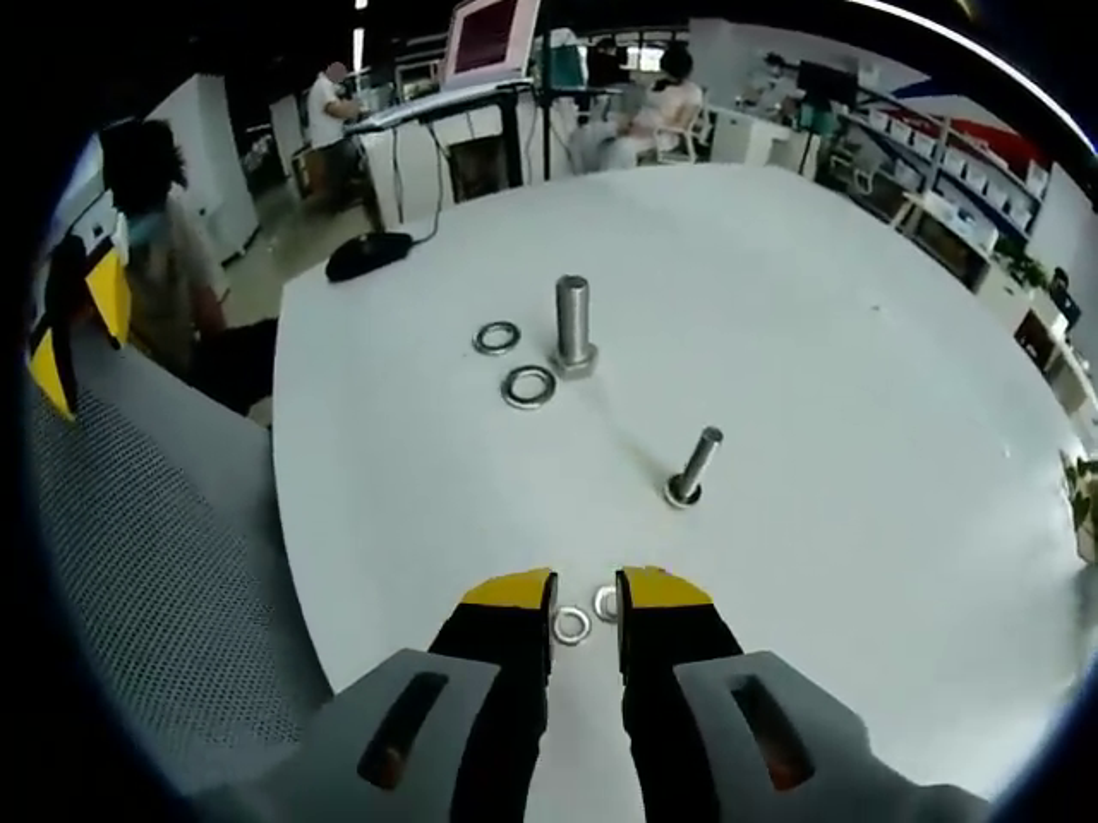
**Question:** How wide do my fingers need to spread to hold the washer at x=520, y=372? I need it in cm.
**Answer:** 3.4

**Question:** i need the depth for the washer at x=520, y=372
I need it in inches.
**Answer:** 9.4

